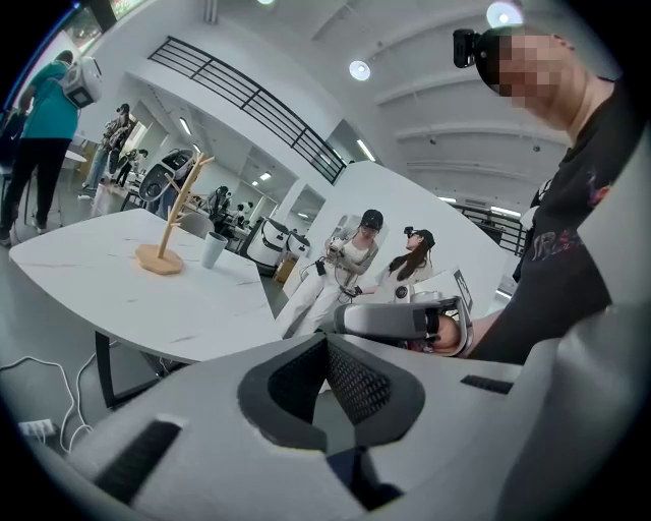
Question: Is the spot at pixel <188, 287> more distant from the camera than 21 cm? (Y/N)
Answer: Y

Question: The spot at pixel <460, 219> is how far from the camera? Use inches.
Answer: Approximately 64.6 in

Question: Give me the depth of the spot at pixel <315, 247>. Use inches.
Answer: Approximately 129.9 in

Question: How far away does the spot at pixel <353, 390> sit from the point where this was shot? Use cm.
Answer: Approximately 6.9 cm

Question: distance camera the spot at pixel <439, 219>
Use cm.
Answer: Approximately 184.4 cm

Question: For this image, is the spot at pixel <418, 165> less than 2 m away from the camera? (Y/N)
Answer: N

